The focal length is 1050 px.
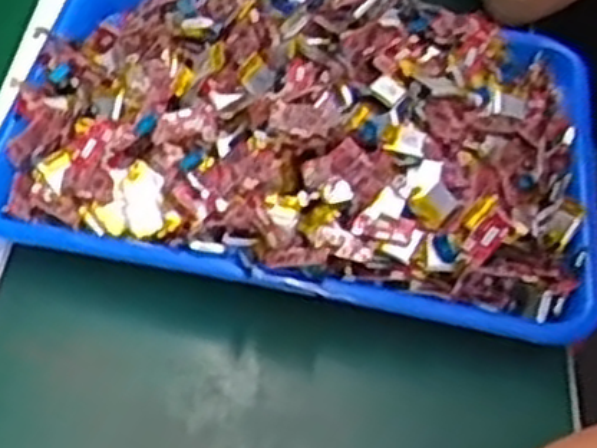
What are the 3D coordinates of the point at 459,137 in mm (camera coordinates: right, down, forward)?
(83, -45, 554)

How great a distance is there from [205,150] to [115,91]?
0.224ft

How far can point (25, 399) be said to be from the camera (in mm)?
484

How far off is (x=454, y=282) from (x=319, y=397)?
0.290 ft

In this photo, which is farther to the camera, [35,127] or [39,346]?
[35,127]

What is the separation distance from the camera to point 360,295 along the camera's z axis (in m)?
0.527

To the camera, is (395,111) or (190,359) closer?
(190,359)

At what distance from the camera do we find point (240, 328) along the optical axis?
0.527 meters

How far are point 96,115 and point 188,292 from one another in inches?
4.80

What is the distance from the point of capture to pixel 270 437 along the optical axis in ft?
1.646

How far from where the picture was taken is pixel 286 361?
0.525m

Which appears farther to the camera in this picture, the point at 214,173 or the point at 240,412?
the point at 214,173

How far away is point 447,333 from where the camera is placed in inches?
20.78

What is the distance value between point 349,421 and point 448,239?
0.103m

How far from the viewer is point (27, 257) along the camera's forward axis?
0.527m

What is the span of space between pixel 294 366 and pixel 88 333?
0.340 ft

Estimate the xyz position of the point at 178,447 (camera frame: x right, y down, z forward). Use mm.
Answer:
(-56, 104, 488)

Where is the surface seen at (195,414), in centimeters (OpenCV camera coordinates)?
(-4.9, 9.1, 50.1)

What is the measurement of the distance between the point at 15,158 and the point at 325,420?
0.725ft

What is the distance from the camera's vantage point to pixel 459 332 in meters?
0.527

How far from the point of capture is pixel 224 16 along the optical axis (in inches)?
24.67
